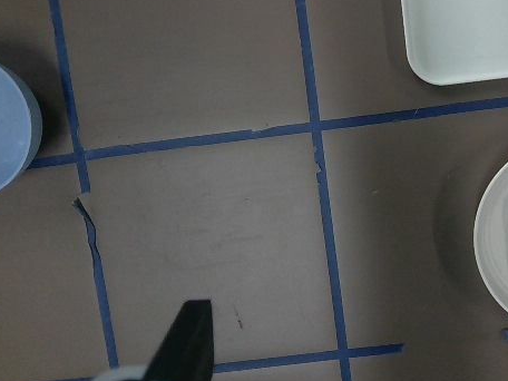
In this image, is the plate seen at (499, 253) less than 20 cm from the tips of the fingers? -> Nope.
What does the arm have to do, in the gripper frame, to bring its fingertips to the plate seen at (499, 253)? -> Right 16.2 cm, down 10.7 cm, forward 35.0 cm.
